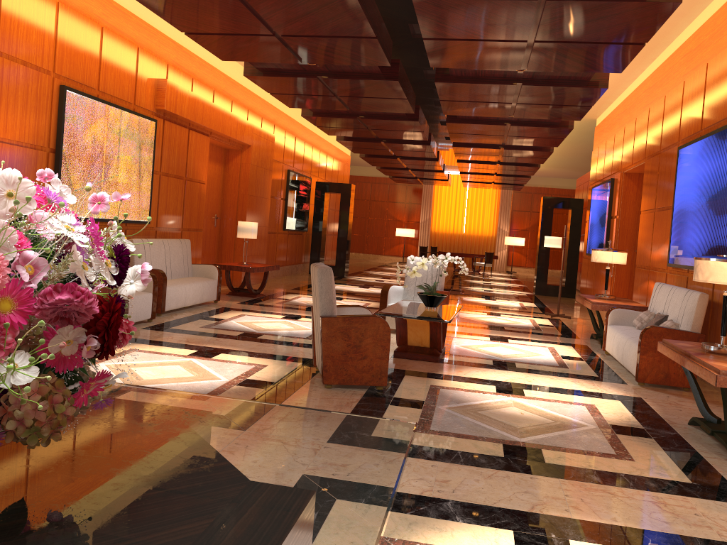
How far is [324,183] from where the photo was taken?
1683 centimetres

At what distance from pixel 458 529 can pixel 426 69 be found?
9.34m

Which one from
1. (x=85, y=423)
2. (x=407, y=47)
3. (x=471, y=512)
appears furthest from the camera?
(x=407, y=47)

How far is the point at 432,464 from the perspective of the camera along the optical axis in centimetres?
351

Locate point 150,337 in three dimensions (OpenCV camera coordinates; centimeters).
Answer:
(-220, 93, 649)

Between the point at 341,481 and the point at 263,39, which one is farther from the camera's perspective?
the point at 263,39

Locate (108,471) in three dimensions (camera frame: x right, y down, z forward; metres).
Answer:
(-0.51, 0.45, 1.27)

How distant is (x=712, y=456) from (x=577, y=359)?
3.14 metres

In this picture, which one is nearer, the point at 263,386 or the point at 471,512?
the point at 471,512

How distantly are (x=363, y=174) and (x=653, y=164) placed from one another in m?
20.1

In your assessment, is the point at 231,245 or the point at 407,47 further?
the point at 231,245

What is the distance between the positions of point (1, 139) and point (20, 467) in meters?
5.76

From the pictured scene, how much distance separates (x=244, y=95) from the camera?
1199 centimetres

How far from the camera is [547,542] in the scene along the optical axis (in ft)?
8.84

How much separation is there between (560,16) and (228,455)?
17.2ft

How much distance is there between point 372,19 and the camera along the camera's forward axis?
6236mm

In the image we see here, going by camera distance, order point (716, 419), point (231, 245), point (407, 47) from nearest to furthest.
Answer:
point (716, 419) < point (407, 47) < point (231, 245)

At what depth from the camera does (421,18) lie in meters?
5.84

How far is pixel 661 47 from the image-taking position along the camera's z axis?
8886mm

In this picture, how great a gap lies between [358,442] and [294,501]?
15.0 inches

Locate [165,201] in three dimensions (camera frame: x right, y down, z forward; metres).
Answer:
(-2.92, -0.67, 9.26)

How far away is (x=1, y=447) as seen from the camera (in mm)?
1346

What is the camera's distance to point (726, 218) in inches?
235
